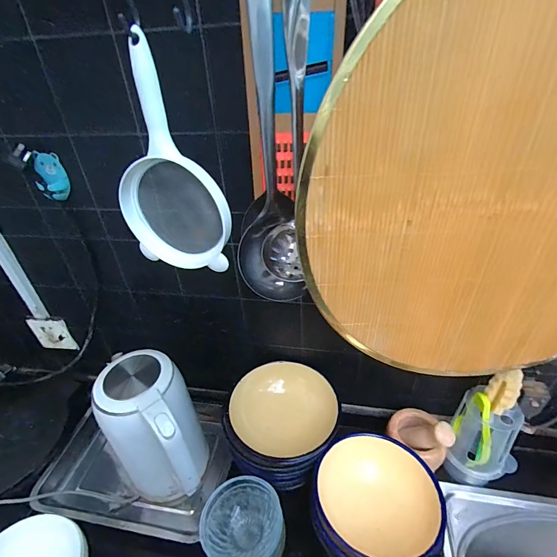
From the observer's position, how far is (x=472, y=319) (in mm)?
392

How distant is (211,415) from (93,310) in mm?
324

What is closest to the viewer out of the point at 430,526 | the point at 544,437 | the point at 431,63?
the point at 431,63

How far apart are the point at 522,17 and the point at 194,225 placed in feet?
1.029

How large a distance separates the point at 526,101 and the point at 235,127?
0.267 m

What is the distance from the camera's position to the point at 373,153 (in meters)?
0.280

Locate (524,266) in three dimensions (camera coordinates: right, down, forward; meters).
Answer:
(0.251, -0.012, 0.352)

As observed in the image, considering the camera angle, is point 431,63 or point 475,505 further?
point 475,505

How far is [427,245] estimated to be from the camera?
330mm

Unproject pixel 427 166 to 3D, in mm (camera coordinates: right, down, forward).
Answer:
(124, -93, 286)

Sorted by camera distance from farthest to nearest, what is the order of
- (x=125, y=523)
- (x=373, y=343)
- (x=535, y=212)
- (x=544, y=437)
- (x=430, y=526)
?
(x=544, y=437) → (x=125, y=523) → (x=430, y=526) → (x=373, y=343) → (x=535, y=212)

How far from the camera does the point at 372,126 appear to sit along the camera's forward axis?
26.8cm

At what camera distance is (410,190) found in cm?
29.7

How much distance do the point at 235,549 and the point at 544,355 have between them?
0.519 metres

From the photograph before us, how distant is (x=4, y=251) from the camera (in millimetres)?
642

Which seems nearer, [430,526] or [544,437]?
[430,526]

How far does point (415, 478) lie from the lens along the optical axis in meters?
0.536

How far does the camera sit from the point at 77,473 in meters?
0.695

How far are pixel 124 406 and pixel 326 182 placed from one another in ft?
1.492

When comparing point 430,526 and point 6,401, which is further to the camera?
point 6,401

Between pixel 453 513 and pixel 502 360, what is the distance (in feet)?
1.174

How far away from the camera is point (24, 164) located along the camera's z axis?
0.507 metres

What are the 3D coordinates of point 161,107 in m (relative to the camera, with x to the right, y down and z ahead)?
(-0.103, -0.151, 0.305)
